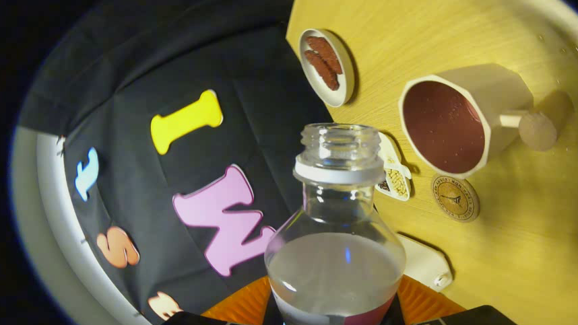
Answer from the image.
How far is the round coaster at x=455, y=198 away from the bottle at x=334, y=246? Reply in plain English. The vector from the round coaster at x=455, y=198 to the bottle at x=334, y=246 has a length of 29.4 cm.
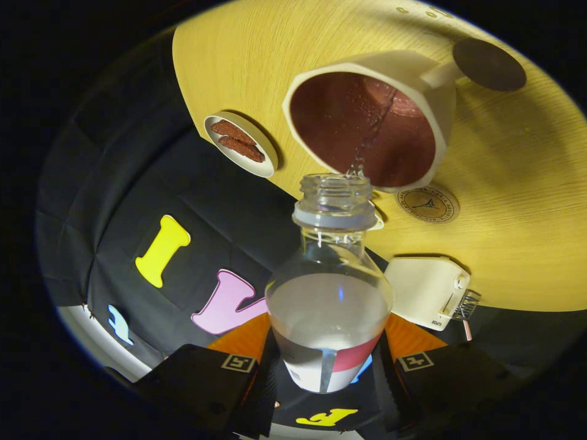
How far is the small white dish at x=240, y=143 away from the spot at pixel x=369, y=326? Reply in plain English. The vector from the small white dish at x=240, y=143 to the spot at pixel x=369, y=326 has a length of 42.8 cm.
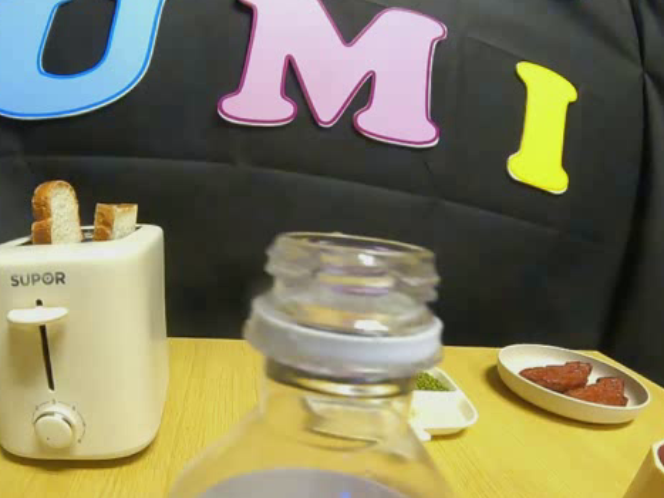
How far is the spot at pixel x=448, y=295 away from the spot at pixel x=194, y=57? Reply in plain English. The vector from the spot at pixel x=448, y=295 to the spot at pixel x=194, y=57 has a length of 58.8 cm.
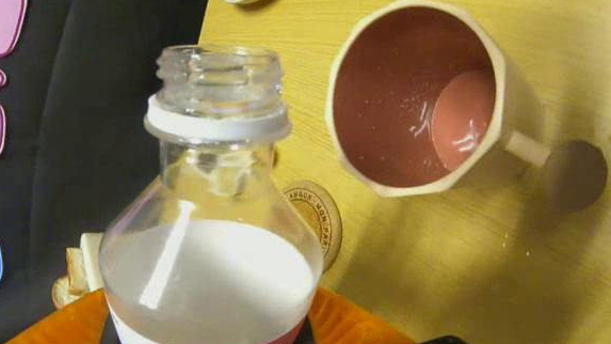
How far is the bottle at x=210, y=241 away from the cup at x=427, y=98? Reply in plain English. The vector from the bottle at x=210, y=241 to the cup at x=427, y=98 has a length of 16.9 cm.
